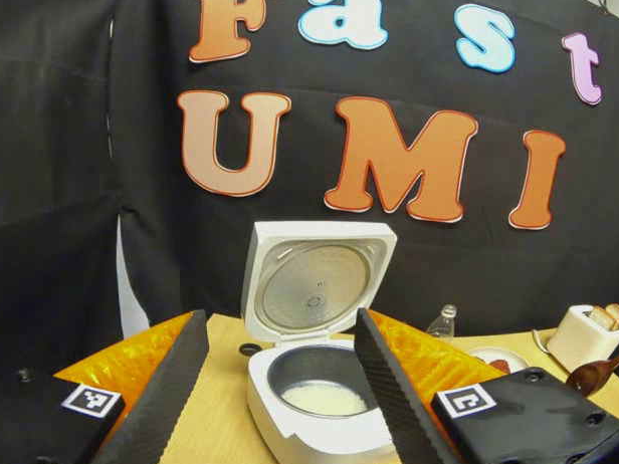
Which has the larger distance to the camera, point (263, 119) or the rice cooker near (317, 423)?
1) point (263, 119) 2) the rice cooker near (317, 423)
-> 1)
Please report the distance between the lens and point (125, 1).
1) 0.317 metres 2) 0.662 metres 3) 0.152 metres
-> 2)
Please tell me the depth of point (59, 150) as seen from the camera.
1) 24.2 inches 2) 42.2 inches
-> 1)
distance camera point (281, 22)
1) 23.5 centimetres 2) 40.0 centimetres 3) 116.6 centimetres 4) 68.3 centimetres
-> 4)
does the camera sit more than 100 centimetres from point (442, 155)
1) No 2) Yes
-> 1)
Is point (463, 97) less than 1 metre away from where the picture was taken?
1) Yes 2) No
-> 1)
